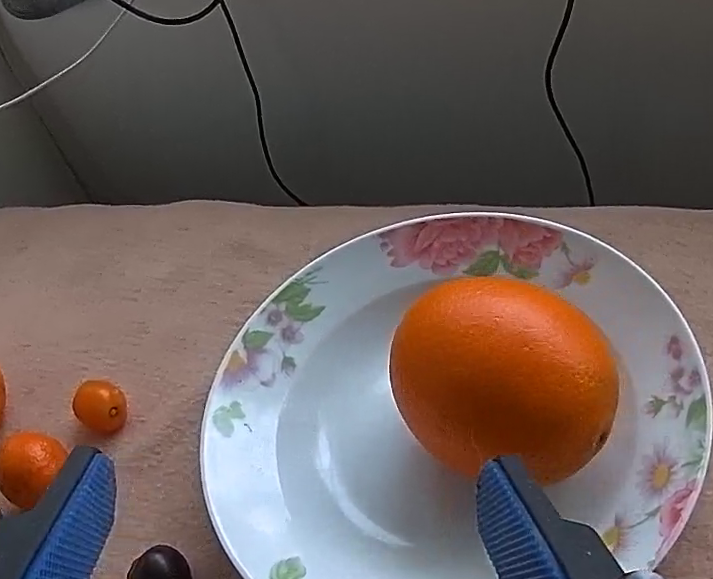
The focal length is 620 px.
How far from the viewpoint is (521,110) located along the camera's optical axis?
0.41 m

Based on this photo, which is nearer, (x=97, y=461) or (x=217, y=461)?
(x=97, y=461)

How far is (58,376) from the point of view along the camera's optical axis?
0.30 m

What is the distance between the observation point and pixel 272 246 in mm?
326

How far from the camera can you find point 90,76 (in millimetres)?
500

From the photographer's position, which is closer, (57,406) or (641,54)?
(57,406)

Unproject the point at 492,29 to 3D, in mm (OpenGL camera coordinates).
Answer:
(92, 168, -371)

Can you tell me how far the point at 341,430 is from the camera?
234 millimetres

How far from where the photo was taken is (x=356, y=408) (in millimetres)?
240

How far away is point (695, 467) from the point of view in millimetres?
163

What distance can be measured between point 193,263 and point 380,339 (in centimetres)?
13.1

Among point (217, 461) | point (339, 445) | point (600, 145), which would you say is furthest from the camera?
point (600, 145)

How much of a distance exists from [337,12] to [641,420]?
325 millimetres

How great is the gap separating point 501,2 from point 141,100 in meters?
0.32

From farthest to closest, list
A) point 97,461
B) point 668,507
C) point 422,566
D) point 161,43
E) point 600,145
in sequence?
point 161,43
point 600,145
point 422,566
point 668,507
point 97,461

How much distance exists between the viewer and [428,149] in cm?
45.5

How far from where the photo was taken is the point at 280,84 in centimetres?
44.8

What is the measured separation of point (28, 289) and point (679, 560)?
382 millimetres

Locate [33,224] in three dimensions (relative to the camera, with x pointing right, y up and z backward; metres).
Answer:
(-0.238, 0.050, -0.411)

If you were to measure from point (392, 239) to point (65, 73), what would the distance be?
413mm

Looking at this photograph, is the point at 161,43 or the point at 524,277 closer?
the point at 524,277

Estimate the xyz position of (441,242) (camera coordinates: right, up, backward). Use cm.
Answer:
(3.6, 2.0, -26.0)

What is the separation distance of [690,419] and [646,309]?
1.90 inches
